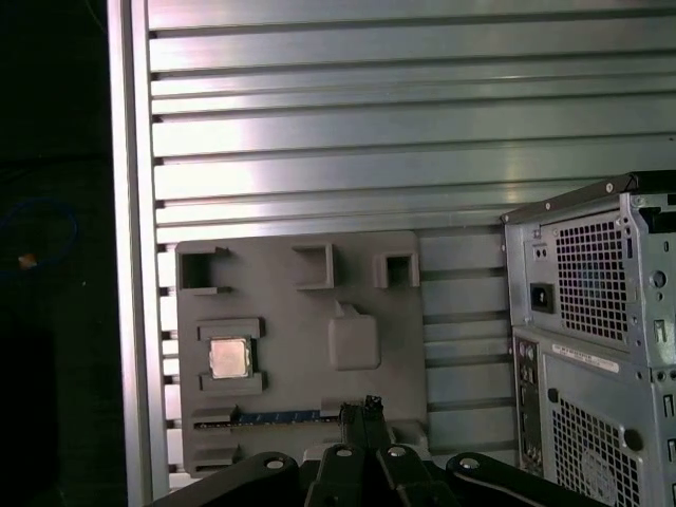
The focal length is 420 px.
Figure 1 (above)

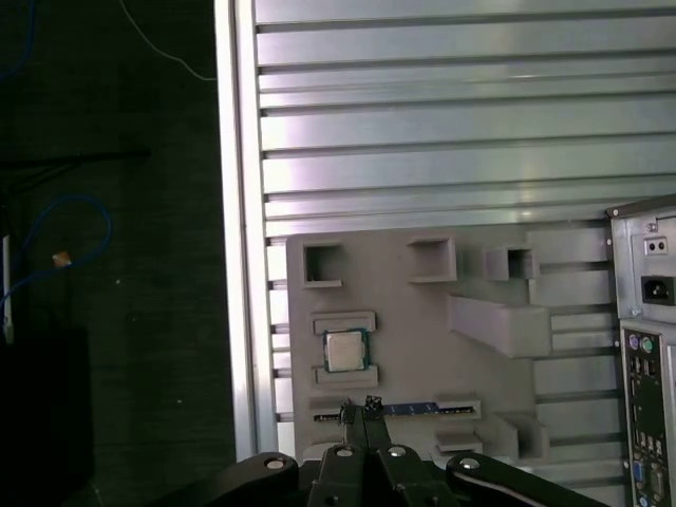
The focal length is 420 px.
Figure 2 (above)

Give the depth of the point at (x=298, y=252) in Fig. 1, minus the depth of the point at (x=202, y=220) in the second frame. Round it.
-34 in
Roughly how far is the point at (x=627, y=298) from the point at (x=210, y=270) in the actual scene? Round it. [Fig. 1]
Roughly 12 in
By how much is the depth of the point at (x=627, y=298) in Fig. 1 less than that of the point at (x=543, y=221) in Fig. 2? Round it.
6 in
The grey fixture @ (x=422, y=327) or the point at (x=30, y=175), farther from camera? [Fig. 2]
The point at (x=30, y=175)
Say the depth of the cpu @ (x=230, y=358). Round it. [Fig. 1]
Roughly 14 in
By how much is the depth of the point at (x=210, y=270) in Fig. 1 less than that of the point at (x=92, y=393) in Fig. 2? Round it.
32 in
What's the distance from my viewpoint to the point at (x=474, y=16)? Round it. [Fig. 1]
Roughly 15 in
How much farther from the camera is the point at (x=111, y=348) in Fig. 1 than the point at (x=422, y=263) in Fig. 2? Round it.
33 in
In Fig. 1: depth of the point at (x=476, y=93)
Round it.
Roughly 15 in
